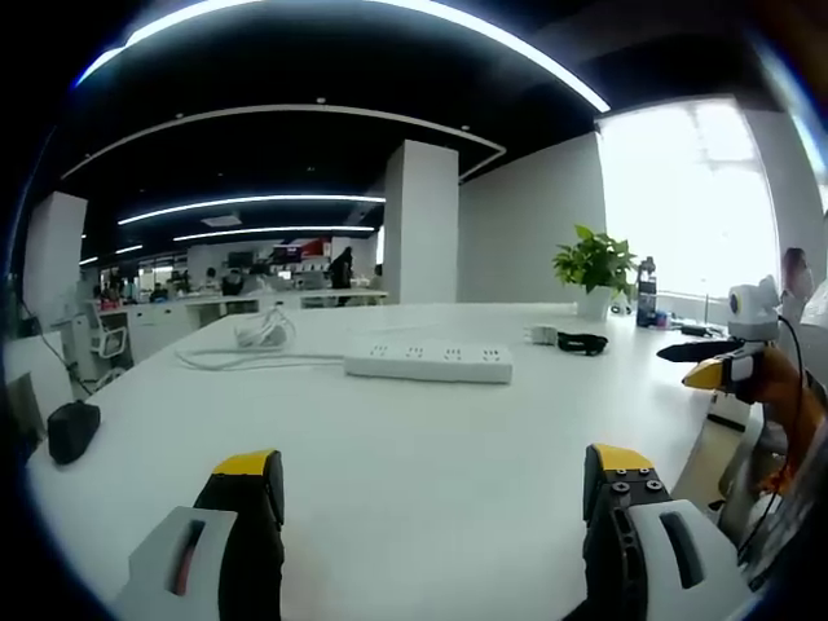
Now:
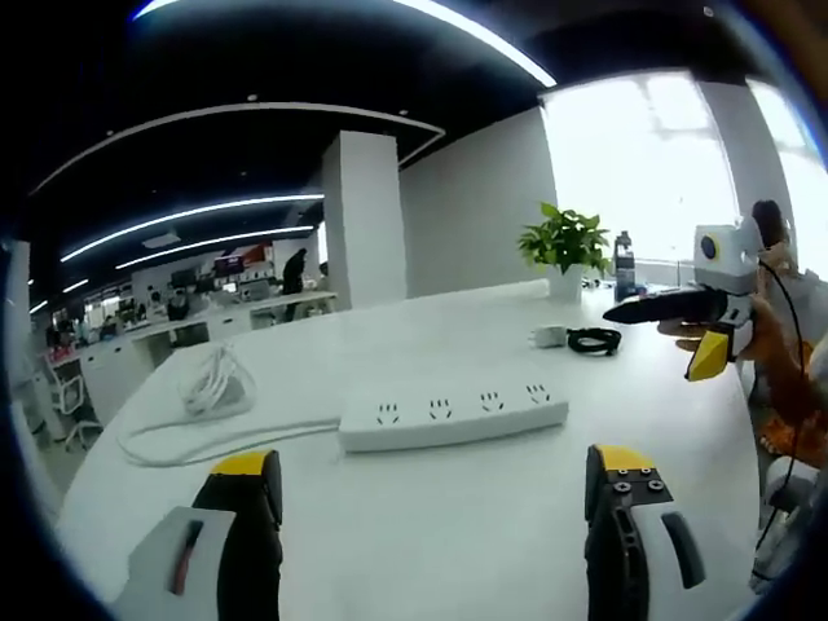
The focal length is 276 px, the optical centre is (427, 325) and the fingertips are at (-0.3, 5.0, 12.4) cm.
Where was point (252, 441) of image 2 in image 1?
[283, 362]
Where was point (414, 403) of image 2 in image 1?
[400, 347]
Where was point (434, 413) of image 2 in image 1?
[410, 354]
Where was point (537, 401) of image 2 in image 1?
[487, 359]
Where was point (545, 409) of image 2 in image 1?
[491, 366]
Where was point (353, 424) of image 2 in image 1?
[354, 354]
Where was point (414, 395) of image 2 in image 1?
[402, 343]
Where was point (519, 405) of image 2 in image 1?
[472, 360]
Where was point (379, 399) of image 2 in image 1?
[376, 342]
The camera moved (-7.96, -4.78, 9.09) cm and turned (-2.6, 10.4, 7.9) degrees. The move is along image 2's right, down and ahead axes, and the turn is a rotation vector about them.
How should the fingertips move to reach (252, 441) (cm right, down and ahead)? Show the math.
Match in image 1: (283, 362)
Lens distortion: too large to triangulate
Depth by eye ≈ 22.1 cm
Right of the camera ≈ -17.8 cm
Down from the camera ≈ 11.8 cm
From the fingertips = (right, down, depth) - fingertips = (-17.8, 11.8, 22.1) - (-0.3, 5.0, 12.4) = (-17.5, 6.8, 9.7) cm
Between the fingers? no
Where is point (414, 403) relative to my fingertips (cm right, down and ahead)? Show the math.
Match in image 1: (400, 347)
Lens distortion: small
Corrected for the turn = (400, 347) rotated by (2.6, -10.4, -7.9) degrees = (351, 342)
Shift in x = 351 - 414 = -63 px
Pixels from centre = 351 - 427 = -76 px
Depth = (focal length * move right - pixels from centre * move ahead) / shift = (276 * (-7.96) - (-76) * 9.09) / (-63) = (-2196.96 - (-690.84)) / (-63) = -1506.12 / (-63) = 23.9 cm
Right of the camera = (x - centre x) * depth / focal length = (414 - 427) * 23.9 / 276 = -1.1 cm
Down from the camera = (y - centre y) * depth / focal length = (403 - 325) * 23.9 / 276 = 6.8 cm
From the fingertips = (right, down, depth) - fingertips = (-1.1, 6.8, 23.9) - (-0.3, 5.0, 12.4) = (-0.8, 1.8, 11.5) cm
Between the fingers? no
